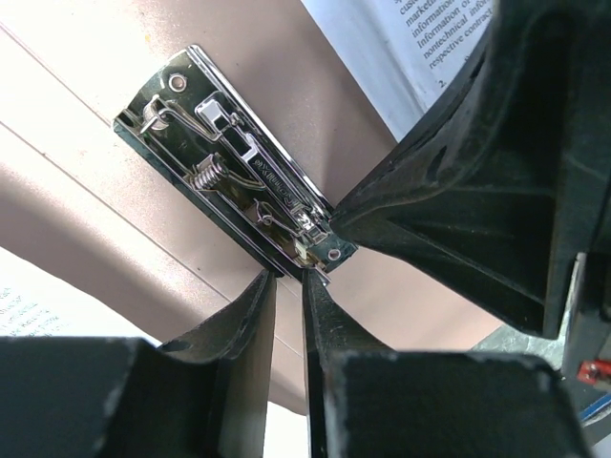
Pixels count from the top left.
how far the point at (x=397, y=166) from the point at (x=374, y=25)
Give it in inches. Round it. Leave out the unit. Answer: 2
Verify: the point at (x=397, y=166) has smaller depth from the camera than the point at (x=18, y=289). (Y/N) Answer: Y
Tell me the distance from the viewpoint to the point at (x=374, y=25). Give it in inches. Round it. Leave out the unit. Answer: 5
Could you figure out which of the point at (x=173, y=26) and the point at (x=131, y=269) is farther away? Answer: point at (x=131, y=269)
